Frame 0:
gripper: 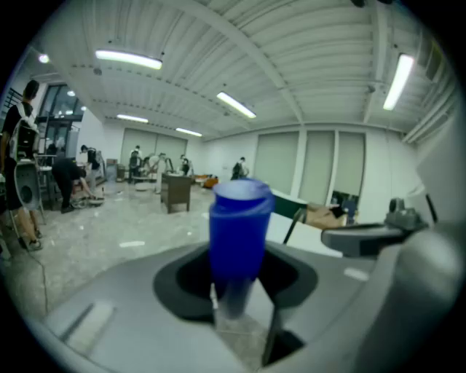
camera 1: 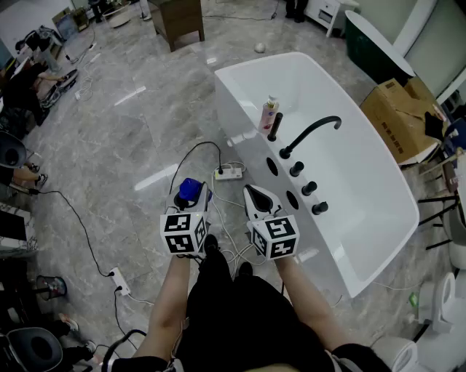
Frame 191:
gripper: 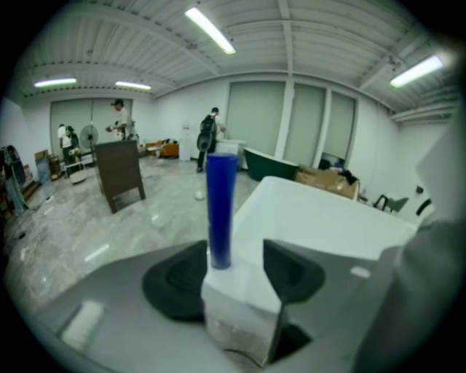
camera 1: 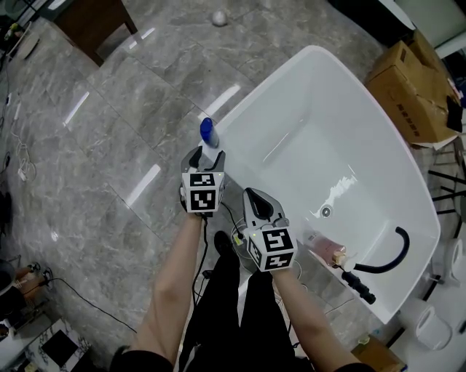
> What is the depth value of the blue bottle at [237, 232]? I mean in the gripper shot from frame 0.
Looks like 0.2 ft.
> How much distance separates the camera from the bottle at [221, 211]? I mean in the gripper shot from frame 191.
Roughly 0.4 ft from the viewpoint.
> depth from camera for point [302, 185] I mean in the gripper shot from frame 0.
That's 9.4 ft.
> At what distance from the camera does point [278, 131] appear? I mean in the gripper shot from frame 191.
The camera is 8.0 ft from point [278, 131].
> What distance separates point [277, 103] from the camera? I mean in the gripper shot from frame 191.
7.3 ft from the camera.
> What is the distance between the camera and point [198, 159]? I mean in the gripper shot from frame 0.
Somewhere near 19.0 ft.
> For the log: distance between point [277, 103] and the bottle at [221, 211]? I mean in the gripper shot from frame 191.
Best guess: 10.4 ft.
